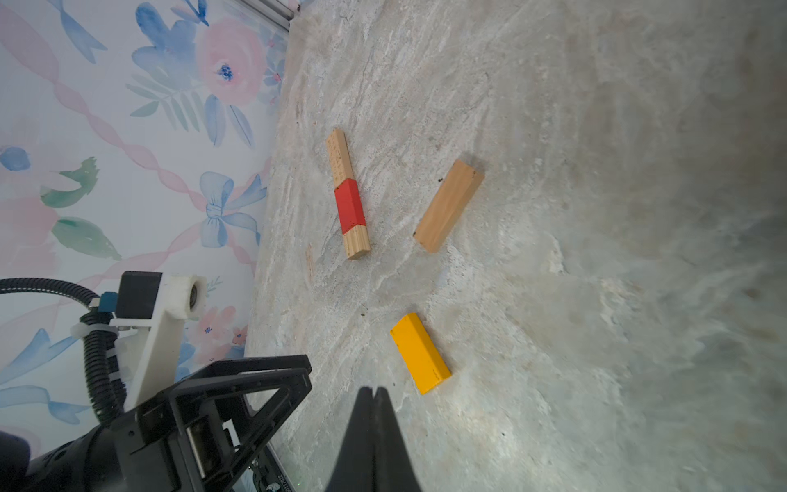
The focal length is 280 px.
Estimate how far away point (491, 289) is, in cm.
22.5
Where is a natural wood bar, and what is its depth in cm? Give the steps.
Location: (449, 206)
Opposite edges: (433, 198), (461, 215)
Size in pixels = √((461 - 433)² + (215 - 198)²) = 33 px
Physical size ≈ 2.8 cm
Depth = focal length × physical size / size in pixels = 280 × 2.8 / 33 = 23.8 cm
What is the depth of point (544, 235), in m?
0.20
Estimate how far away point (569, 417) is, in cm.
18.2
